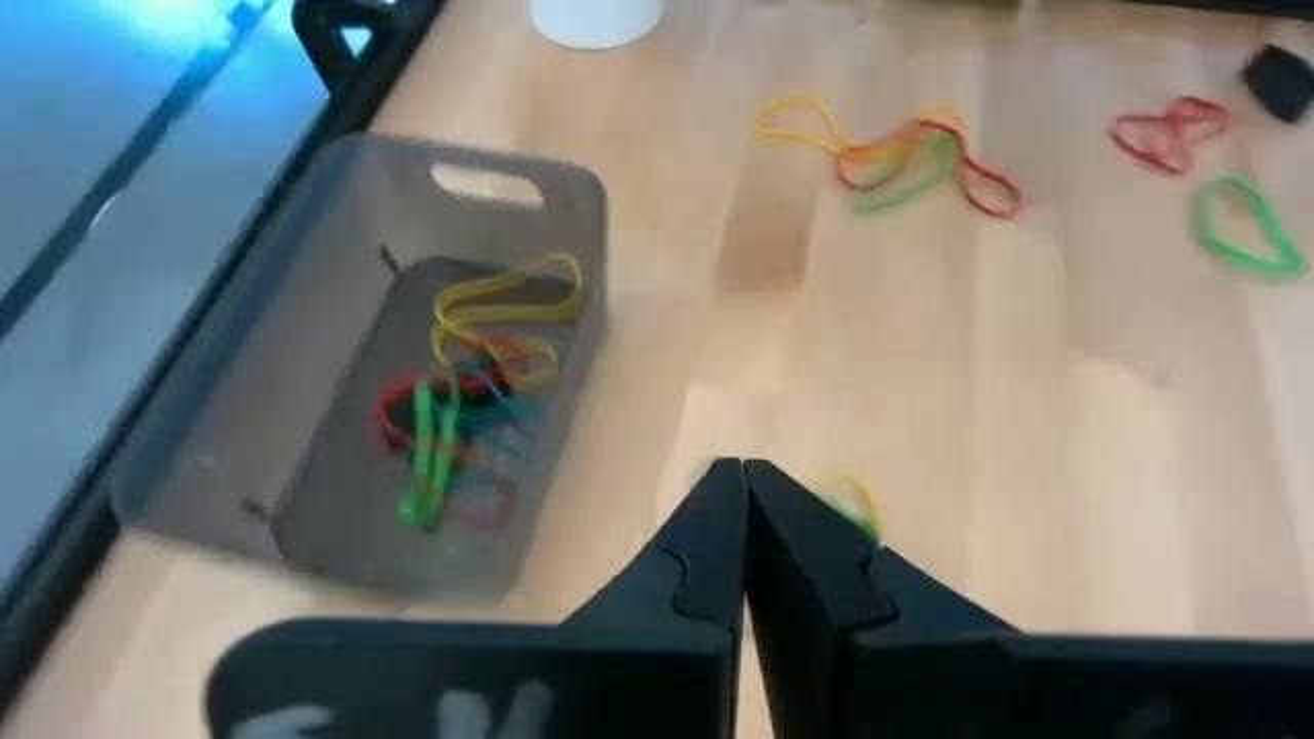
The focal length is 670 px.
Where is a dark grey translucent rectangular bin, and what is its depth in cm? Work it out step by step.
Pixel: (253, 473)
Endpoints: (297, 570), (442, 146)
Span in the image = √((442 - 297)² + (570 - 146)²) = 448 px
Real span ≈ 20.5 cm
Depth = focal length · real span / span in the image = 670 · 20.5 / 448 = 30.7 cm
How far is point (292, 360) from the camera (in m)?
0.31
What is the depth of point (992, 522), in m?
0.30
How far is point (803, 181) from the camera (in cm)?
40.1
